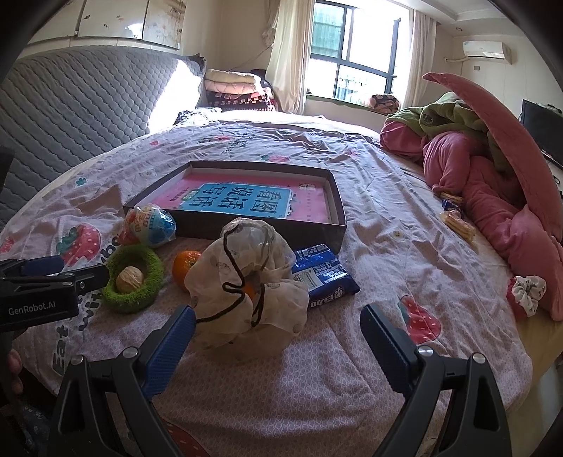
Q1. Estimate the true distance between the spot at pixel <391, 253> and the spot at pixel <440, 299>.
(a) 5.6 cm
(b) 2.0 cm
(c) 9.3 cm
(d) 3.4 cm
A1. c

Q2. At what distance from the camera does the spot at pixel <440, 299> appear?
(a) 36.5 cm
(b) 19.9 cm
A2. b

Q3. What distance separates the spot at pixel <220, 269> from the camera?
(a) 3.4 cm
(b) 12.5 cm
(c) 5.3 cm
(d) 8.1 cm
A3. b

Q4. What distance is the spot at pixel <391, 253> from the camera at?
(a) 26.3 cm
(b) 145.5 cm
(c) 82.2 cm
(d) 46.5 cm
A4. a

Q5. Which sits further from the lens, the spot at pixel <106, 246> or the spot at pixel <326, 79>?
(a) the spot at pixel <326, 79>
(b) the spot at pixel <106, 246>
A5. a

